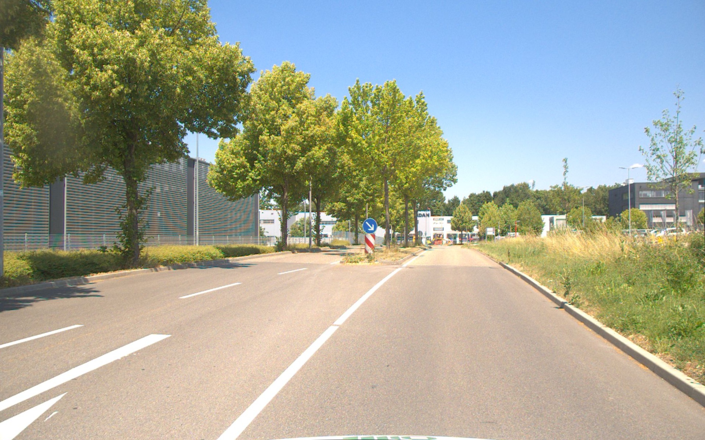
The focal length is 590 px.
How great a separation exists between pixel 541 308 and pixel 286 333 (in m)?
5.55

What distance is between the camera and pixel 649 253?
11.6 m

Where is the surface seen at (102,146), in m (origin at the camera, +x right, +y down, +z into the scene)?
(-7.36, -1.93, 17.06)

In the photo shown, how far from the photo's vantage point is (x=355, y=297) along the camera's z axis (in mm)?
11816

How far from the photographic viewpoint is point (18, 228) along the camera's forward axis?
29.1 metres

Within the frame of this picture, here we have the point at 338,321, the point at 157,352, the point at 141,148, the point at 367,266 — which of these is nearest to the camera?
the point at 157,352

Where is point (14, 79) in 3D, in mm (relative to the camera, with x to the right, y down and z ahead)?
(-8360, -3197, 14432)

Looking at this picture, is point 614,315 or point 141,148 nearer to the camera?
point 614,315

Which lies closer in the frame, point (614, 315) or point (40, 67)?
point (614, 315)

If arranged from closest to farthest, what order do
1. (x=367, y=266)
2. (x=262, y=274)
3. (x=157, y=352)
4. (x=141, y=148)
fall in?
(x=157, y=352)
(x=262, y=274)
(x=141, y=148)
(x=367, y=266)

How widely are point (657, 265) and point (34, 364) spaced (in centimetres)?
1188

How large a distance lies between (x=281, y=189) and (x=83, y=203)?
1147 cm

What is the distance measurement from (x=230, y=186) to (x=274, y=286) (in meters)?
20.5

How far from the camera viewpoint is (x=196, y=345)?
6.90 m

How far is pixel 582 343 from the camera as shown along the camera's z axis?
7.91m

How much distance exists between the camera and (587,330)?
8967mm

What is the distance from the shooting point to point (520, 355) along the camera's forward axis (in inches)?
277

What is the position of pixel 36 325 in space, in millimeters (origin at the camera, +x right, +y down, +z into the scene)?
(-4422, 1422, 8145)

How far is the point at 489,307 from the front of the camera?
11.0 m

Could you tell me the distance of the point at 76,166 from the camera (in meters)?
16.9

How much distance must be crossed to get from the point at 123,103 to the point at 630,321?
46.8ft

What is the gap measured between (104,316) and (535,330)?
6397 millimetres

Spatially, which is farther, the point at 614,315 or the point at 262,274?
the point at 262,274
